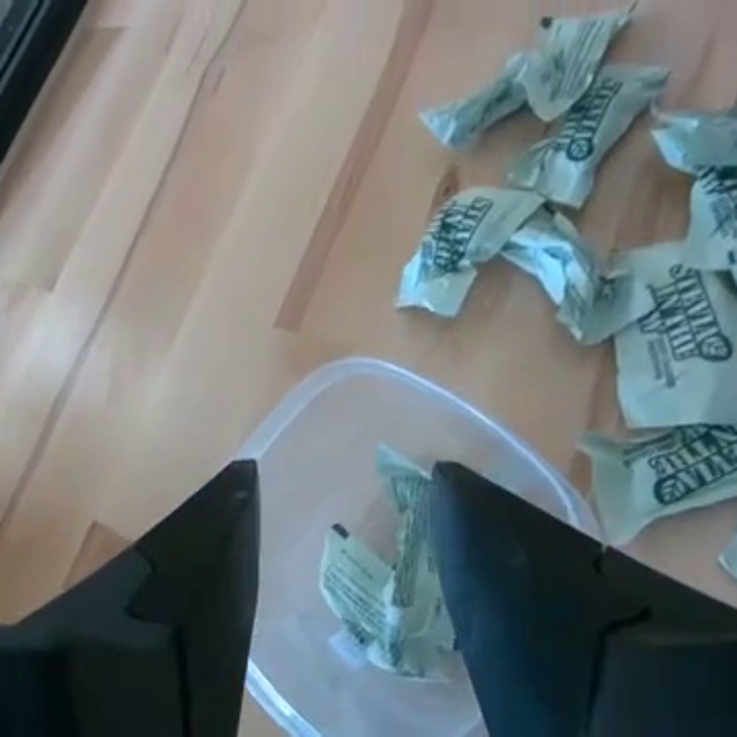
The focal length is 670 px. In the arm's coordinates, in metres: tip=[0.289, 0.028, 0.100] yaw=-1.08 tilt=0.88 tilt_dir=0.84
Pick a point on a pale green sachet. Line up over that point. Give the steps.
Pale green sachet: pixel (692, 467)
Spot straight below the gripper: (459, 583)
Error right in the picture ≈ 0.065 m
Error up in the picture ≈ 0.022 m
Picture right, in the arm's axes = (cos(yaw), sin(yaw)) = (cos(-1.08), sin(-1.08)) = (0.471, -0.882)
Picture up, in the arm's axes = (-sin(yaw), cos(yaw)) = (0.882, 0.471)
Move = error right × picture right + error up × picture up = 0.065 × (0.471, -0.882) + 0.022 × (0.882, 0.471) = (0.050, -0.047) m
Target = tip + move = (0.289, 0.028) + (0.050, -0.047) = (0.339, -0.019) m
Length of the move = √(0.050² + (-0.047)²) = 0.069 m
Lined up before the move (within 0.02 m)? 0.069 ≥ 0.02, so no
